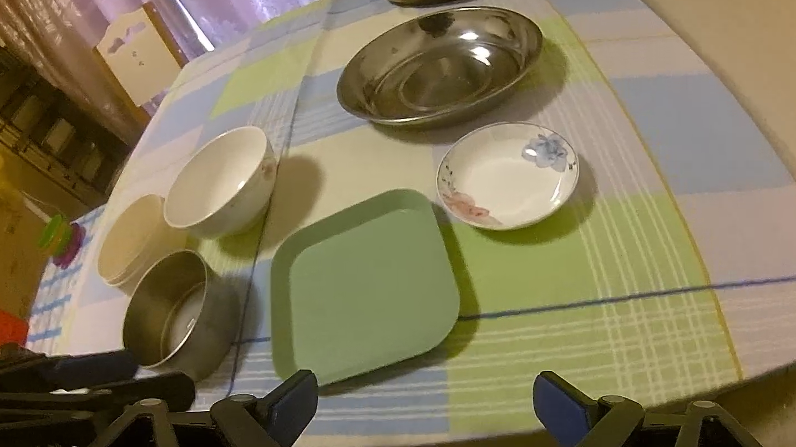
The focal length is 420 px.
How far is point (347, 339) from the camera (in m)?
0.282
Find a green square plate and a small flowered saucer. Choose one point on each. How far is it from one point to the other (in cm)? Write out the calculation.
Green square plate: at (365, 285), depth: about 30.0 cm
Small flowered saucer: at (508, 177), depth: about 30.9 cm
Difference across the image: about 13.5 cm
Depth difference = 30.9 - 30.0 = 0.9 cm
Total distance = sqrt(difference across the image^2 + depth difference^2) = sqrt(13.5^2 + 0.9^2) = 13.5 cm
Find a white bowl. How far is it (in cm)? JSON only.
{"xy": [220, 181], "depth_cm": 39.0}
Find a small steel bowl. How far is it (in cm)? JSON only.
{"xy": [170, 317], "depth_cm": 35.7}
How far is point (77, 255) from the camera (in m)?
1.099
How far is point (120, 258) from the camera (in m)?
0.405
